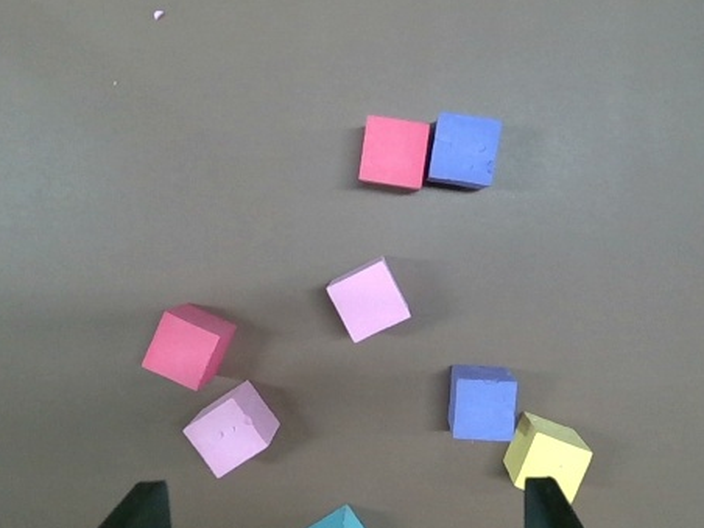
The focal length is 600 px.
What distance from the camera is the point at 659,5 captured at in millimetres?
576

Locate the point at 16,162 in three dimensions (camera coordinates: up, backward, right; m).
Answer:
(0.106, -0.649, -0.350)

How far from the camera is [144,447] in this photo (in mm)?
665

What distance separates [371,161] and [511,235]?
0.169 m

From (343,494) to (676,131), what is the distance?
1.683 ft

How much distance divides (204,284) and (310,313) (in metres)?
0.116

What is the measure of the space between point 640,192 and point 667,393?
0.696 feet

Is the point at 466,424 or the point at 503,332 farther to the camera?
the point at 503,332

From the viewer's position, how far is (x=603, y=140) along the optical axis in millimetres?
593

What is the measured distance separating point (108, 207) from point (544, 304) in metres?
0.465

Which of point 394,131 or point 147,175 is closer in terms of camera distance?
point 394,131

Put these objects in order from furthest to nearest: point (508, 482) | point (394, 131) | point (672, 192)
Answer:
point (508, 482) → point (672, 192) → point (394, 131)

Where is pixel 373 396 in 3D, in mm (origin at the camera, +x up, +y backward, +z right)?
(-140, -638, 23)

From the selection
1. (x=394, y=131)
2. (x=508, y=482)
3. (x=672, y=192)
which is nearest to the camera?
(x=394, y=131)

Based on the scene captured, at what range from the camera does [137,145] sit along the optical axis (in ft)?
2.086

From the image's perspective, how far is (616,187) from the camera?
0.596m

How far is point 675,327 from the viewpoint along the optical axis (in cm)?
60.2

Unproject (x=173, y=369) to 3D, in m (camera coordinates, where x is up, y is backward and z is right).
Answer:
(-0.102, -0.589, -0.171)

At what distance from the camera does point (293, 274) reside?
0.634 m

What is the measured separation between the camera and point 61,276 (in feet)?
2.150

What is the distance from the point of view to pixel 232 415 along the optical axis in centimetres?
58.4

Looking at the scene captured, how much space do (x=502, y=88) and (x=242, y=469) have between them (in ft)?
1.593

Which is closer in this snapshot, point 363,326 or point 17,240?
point 363,326
